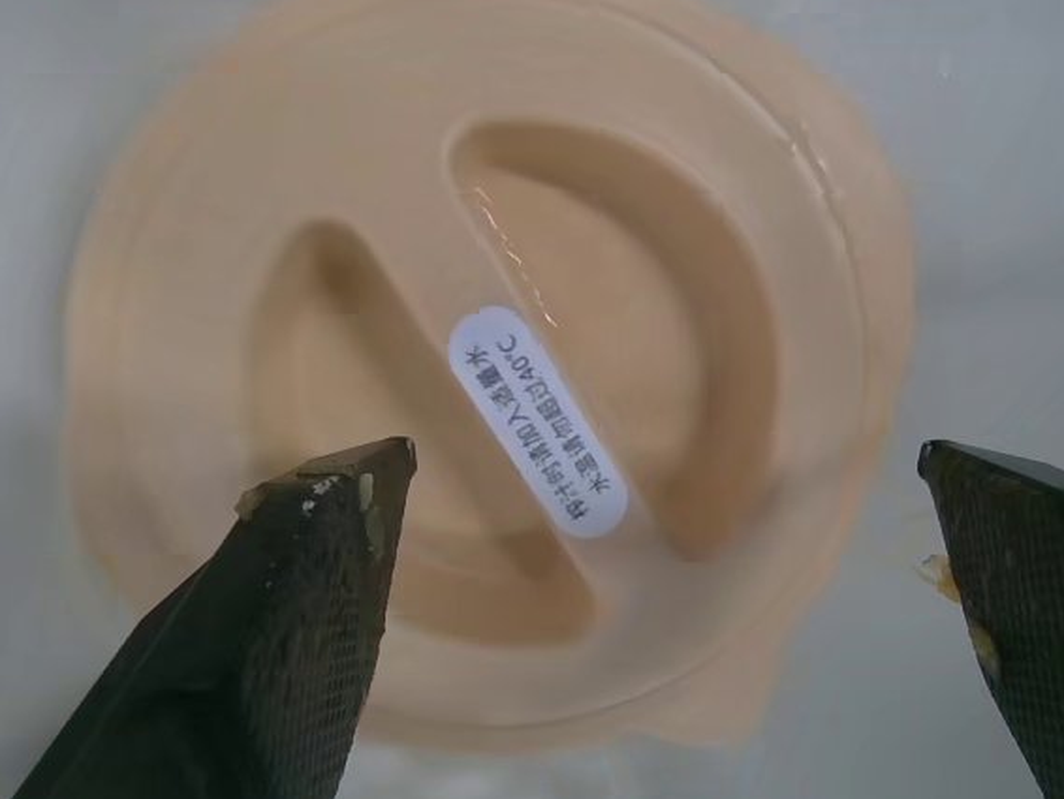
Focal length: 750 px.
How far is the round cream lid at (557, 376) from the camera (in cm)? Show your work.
Physical size ≈ 12.1 cm
Endpoints: (125, 159), (851, 523)
Size in pixels = sqrt((851 - 125)^2 + (523 - 159)^2) = 812 px
Depth = focal length * physical size / size in pixels = 750 * 12.1 / 812 = 11.2 cm
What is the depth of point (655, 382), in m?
0.121
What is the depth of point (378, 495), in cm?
8.8
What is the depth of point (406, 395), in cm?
11.5
